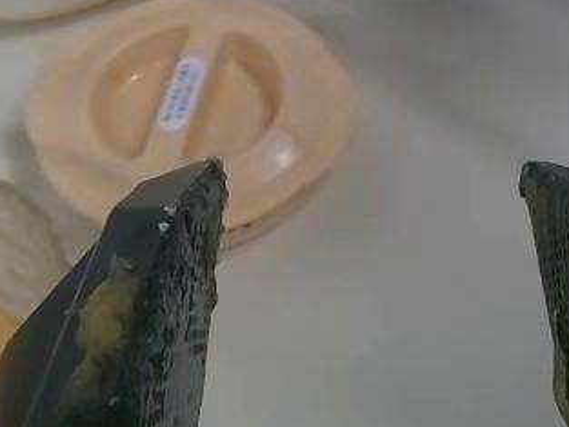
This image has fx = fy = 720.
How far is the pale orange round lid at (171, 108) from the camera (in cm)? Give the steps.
Physical size ~ 13.4 cm
Endpoints: (36, 83), (348, 142)
Size in pixels = sqrt((348 - 36)**2 + (142 - 83)**2) = 318 px
Depth = focal length * physical size / size in pixels = 720 * 13.4 / 318 = 30.3 cm
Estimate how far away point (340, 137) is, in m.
0.286
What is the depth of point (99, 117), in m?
0.288
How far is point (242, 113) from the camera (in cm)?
29.6
